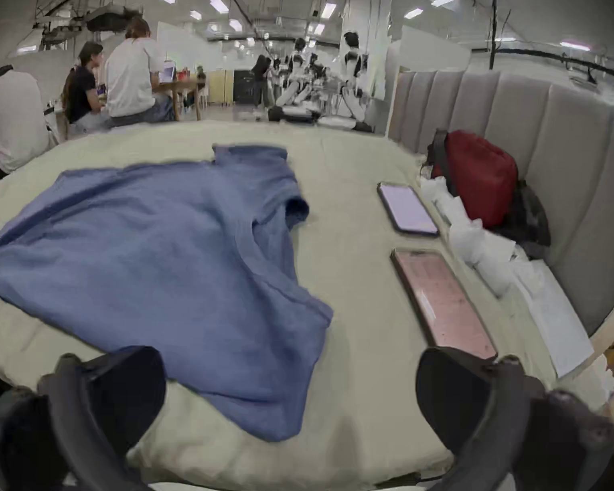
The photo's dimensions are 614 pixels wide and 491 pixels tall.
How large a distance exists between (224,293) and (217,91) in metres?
7.811

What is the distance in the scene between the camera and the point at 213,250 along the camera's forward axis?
0.734 feet

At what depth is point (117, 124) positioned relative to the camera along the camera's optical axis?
1.052 meters

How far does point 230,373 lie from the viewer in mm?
135

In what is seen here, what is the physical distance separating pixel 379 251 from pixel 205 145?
1.830 feet

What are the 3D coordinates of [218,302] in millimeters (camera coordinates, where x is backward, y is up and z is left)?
(-179, -49, 74)

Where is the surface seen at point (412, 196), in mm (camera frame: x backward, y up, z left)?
(-399, 91, -202)

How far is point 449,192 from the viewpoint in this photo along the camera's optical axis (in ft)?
1.318

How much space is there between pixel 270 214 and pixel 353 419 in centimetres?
23.0

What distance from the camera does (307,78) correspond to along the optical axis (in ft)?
9.478

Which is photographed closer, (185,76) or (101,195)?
(101,195)

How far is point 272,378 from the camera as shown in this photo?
138 millimetres

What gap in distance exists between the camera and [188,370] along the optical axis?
13.0 cm

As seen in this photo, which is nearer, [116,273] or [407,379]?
[407,379]

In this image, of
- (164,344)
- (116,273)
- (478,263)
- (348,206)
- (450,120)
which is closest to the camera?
(164,344)

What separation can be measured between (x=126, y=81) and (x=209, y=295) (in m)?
1.659

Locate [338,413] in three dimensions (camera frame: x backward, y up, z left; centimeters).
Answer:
(-12.7, -11.3, -2.3)

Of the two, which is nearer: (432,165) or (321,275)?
(321,275)

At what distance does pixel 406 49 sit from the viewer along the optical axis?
1.927m

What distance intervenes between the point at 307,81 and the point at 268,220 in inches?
145.13

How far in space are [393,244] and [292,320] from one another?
0.182m

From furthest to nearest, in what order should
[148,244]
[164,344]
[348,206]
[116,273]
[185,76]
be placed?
1. [185,76]
2. [348,206]
3. [148,244]
4. [116,273]
5. [164,344]

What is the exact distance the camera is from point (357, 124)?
251.3 cm
